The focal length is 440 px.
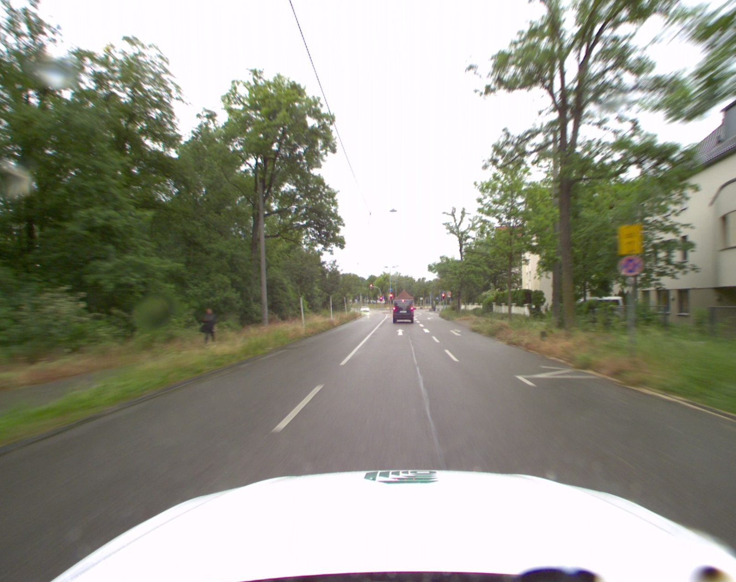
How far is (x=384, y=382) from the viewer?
878cm

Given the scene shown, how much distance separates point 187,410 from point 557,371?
7.84 meters

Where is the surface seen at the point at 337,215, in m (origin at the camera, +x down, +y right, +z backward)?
(-6.03, -2.32, -36.33)

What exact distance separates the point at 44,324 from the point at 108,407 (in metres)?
11.2

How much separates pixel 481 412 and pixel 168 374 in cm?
750

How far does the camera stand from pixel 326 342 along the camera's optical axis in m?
19.6

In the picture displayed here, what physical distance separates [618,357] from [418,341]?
971 cm

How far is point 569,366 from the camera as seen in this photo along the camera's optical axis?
10452mm

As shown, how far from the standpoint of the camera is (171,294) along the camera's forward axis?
23945 millimetres

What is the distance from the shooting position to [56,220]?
26.0 m

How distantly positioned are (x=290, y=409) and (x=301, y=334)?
15490 millimetres

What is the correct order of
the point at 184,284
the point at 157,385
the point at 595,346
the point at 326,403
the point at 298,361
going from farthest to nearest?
1. the point at 184,284
2. the point at 298,361
3. the point at 595,346
4. the point at 157,385
5. the point at 326,403

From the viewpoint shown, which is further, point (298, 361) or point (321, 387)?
point (298, 361)

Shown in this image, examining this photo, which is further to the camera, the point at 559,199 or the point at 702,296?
the point at 702,296

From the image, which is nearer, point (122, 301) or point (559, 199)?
point (559, 199)

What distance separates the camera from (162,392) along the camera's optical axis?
901 cm

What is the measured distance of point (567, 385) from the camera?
27.4 ft

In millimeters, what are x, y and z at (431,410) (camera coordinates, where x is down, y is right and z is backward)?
(1735, 950, -6377)

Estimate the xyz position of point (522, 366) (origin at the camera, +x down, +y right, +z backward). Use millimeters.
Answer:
(1880, 3940, -10845)

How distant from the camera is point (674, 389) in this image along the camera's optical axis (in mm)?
7094

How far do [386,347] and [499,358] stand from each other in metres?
5.13

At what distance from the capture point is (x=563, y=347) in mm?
12345

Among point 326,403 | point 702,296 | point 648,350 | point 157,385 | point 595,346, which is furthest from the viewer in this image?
point 702,296
